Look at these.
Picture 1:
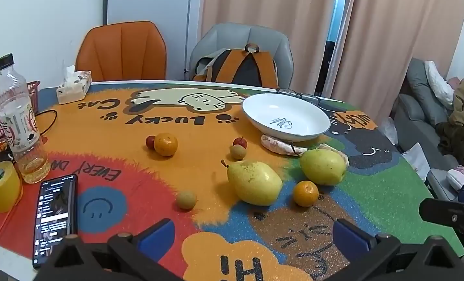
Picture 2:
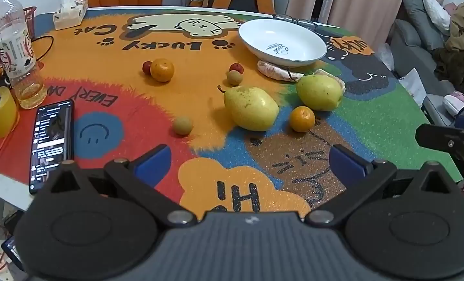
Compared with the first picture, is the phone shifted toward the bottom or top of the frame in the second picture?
Top.
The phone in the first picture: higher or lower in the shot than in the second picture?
Lower.
